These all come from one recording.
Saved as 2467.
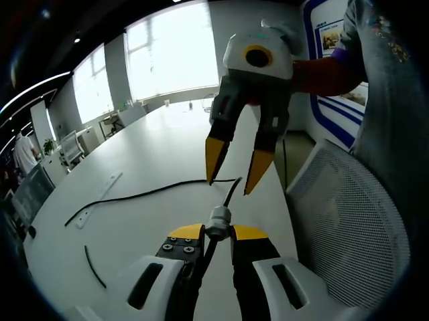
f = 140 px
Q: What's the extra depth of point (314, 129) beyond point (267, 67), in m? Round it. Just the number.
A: 1.8
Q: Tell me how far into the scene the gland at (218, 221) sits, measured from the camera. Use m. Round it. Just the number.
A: 0.1
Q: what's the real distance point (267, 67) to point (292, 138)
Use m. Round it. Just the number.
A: 2.5
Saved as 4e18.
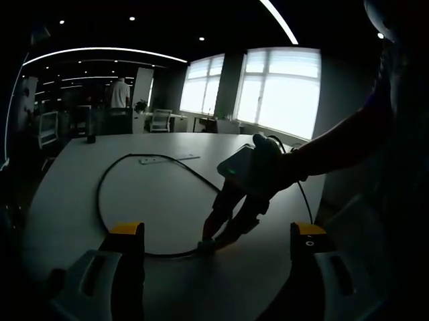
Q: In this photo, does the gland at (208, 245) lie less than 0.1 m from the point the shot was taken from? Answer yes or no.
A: No.
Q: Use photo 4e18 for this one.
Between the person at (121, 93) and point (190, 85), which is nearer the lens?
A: person at (121, 93)
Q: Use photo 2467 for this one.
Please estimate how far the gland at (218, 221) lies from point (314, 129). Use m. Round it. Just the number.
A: 2.5
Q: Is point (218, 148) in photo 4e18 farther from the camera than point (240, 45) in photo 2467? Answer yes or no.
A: Yes.
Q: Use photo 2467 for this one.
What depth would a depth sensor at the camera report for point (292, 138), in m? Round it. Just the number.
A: 2.2
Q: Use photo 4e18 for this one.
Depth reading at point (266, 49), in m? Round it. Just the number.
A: 2.3
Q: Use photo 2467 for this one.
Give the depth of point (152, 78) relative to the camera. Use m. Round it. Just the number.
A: 2.2
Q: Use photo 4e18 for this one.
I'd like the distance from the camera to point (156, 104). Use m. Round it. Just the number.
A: 5.6
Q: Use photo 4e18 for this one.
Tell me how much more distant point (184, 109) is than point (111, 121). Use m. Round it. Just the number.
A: 3.9
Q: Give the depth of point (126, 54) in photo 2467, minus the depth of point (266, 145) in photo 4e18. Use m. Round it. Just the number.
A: 1.7
